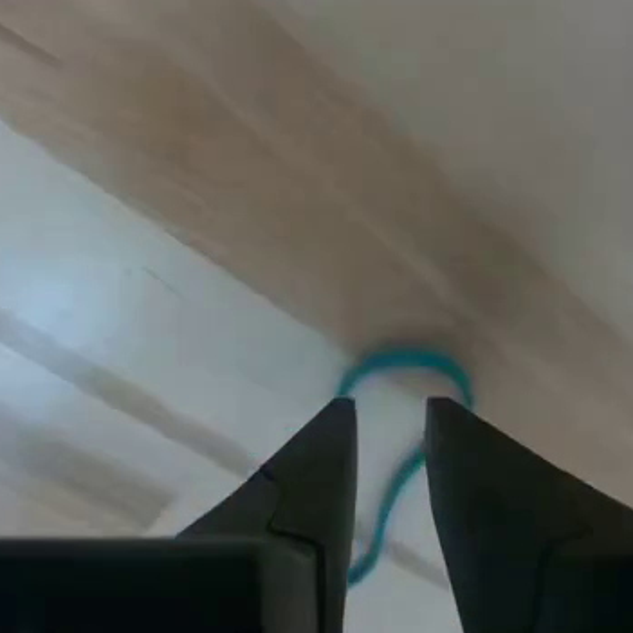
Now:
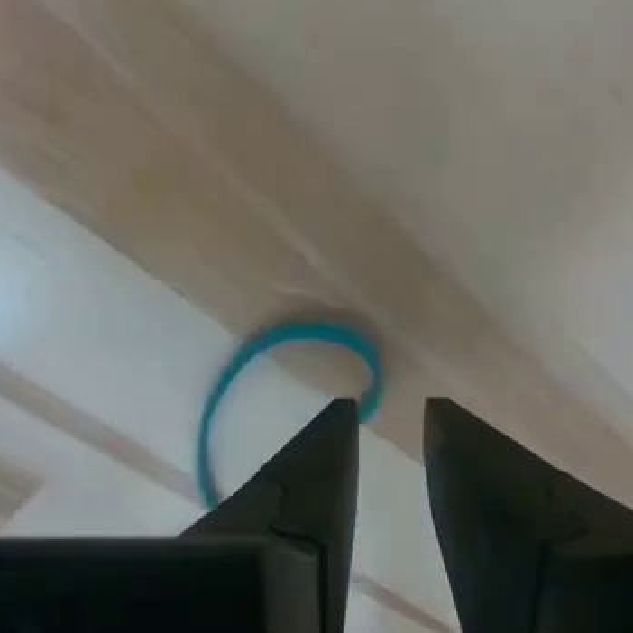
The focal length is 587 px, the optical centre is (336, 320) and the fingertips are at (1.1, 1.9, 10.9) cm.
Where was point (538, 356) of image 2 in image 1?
out of view
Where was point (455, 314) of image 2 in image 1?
[570, 327]
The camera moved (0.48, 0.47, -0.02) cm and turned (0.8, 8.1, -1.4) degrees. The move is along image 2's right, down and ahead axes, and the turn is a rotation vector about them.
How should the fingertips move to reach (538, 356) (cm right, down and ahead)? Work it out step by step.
Match in image 1: out of view, so can't triangulate
Depth: about 12.2 cm
Right of the camera = (x - centre x) * depth / focal length = (538 - 336) * 12.2 / 587 = 4.2 cm
Down from the camera = (y - centre y) * depth / focal length = (356 - 320) * 12.2 / 587 = 0.7 cm
Offset = (right, down, depth) - fingertips = (4.2, 0.7, 12.2) - (1.1, 1.9, 10.9) = (3.1, -1.2, 1.3) cm
Between the fingers? no
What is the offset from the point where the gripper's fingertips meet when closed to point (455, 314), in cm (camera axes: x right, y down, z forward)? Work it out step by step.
Match in image 1: (570, 327)
Lens distortion: small
Corrected for the turn = (570, 327) rotated by (-0.8, -8.1, 1.4) degrees = (478, 339)
Disparity in y = 339 - 314 = 25 px
Pixels from centre = 339 - 320 = 19 px
Depth = (focal length * move down - pixels from centre * move ahead) / disparity = (587 * 0.47 - 19 * (-0.02)) / 25 = (275.89 - (-0.38)) / 25 = 276.27 / 25 = 11.1 cm
Right of the camera = (x - centre x) * depth / focal length = (455 - 336) * 11.1 / 587 = 2.3 cm
Down from the camera = (y - centre y) * depth / focal length = (314 - 320) * 11.1 / 587 = -0.1 cm
Offset = (right, down, depth) - fingertips = (2.3, -0.1, 11.1) - (1.1, 1.9, 10.9) = (1.2, -2.0, 0.2) cm
Between the fingers? no
